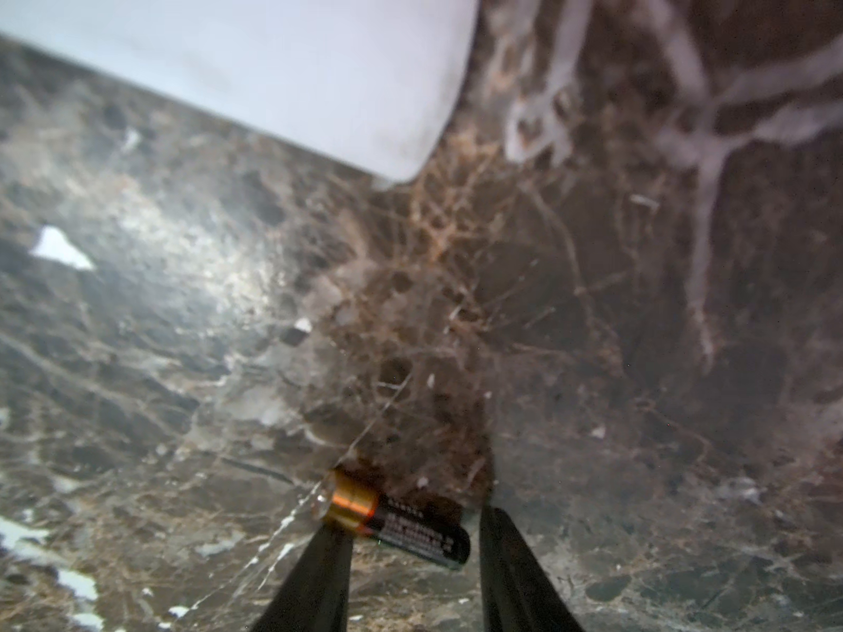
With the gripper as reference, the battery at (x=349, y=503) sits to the left.
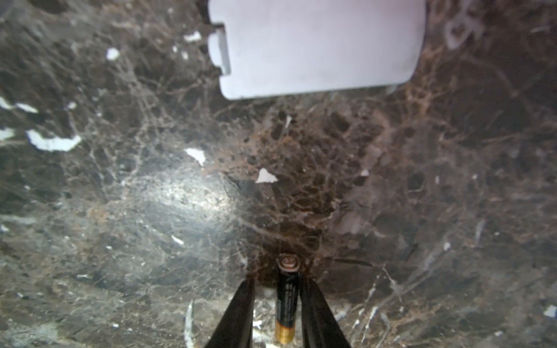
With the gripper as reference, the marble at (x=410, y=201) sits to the right.
